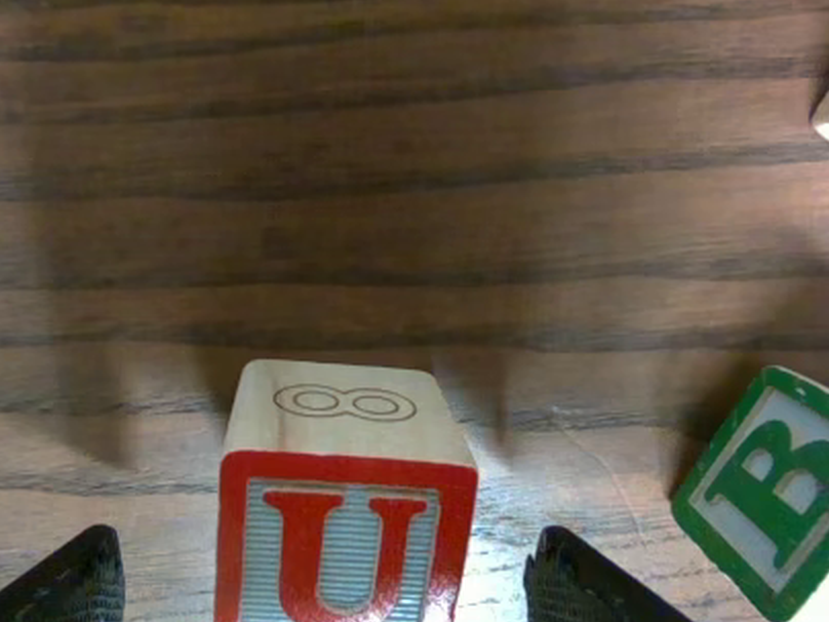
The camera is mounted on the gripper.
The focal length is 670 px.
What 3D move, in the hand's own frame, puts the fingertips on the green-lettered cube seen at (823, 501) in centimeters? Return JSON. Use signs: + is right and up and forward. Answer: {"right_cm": 6.6, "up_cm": 1.4, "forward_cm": -0.3}
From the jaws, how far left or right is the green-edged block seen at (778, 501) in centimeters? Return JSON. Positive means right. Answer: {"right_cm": 6.5}
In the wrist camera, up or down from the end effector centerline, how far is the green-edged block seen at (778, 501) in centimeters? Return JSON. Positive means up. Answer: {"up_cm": 1.0}
